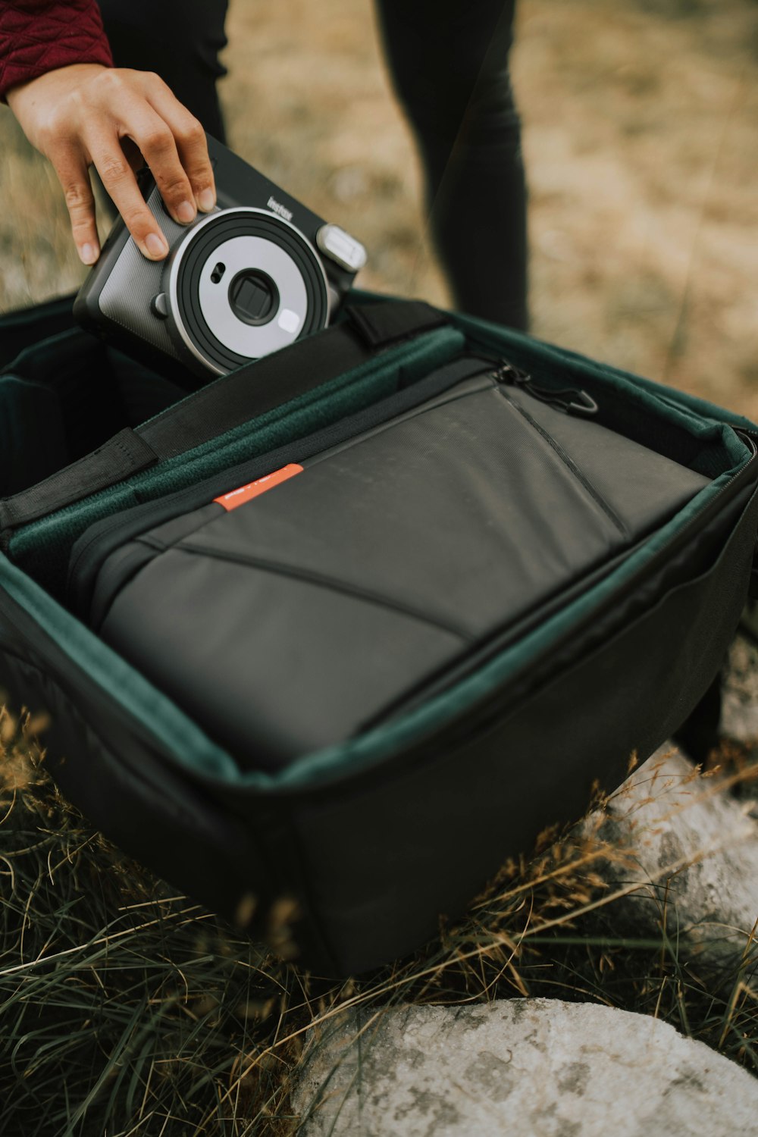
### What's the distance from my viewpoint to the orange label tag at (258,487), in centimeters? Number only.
38.7

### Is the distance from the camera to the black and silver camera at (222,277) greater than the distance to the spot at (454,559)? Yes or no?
Yes.

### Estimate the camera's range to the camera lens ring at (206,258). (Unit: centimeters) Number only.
45.3

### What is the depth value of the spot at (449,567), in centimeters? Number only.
35.2

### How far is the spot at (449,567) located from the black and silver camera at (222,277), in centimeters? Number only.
18.7

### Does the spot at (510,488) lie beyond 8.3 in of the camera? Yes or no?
Yes.

